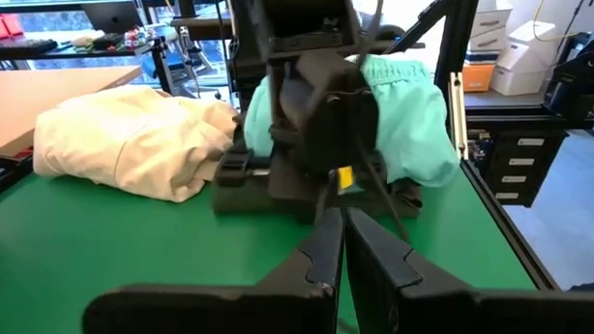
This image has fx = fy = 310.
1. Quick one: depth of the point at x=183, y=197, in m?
0.459
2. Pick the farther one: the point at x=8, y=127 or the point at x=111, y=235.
point at x=8, y=127
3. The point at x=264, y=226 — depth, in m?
0.414
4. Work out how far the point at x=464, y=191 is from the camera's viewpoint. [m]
0.443
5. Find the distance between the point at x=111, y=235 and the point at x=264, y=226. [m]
0.199
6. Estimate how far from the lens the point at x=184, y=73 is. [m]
2.629
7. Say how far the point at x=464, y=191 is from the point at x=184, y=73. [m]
2.616
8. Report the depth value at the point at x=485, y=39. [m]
2.982
